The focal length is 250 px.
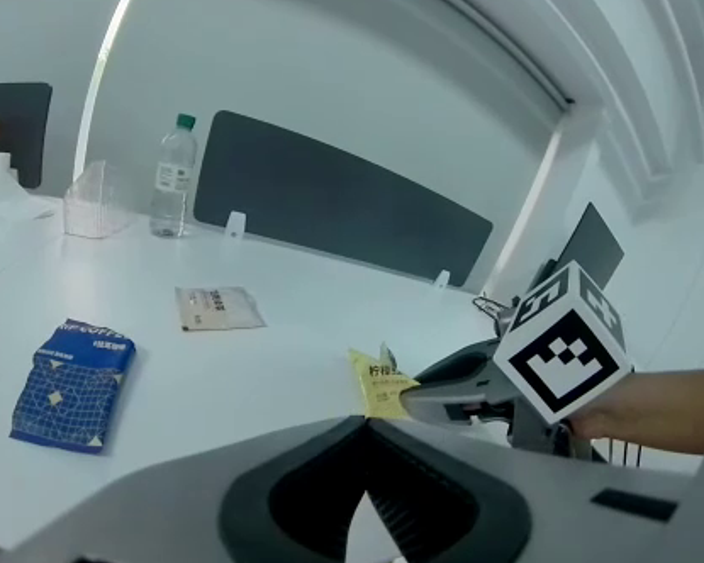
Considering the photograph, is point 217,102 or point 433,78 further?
point 433,78

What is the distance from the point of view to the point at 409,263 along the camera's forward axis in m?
0.71

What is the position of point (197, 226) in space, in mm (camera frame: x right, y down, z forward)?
(-341, -124, 519)

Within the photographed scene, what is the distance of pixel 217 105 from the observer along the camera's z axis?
2.095ft

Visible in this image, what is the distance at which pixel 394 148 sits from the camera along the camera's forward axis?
829 millimetres

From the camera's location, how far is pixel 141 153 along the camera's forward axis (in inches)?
24.54

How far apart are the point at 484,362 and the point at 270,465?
0.21 meters

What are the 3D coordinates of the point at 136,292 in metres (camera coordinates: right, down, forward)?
(-0.260, 0.010, 0.260)

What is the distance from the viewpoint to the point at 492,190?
100.0 cm

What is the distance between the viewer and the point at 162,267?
0.33 meters

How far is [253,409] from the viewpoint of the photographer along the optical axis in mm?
193

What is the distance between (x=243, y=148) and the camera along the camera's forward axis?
47.2 centimetres

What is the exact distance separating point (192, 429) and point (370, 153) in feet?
2.87

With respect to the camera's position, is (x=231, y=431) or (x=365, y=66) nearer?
(x=231, y=431)

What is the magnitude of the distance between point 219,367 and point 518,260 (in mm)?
1278

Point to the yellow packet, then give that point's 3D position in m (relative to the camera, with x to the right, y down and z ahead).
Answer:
(377, 377), at (0.025, 0.098, 0.249)

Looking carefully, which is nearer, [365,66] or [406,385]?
[406,385]

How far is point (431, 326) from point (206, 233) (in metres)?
0.50
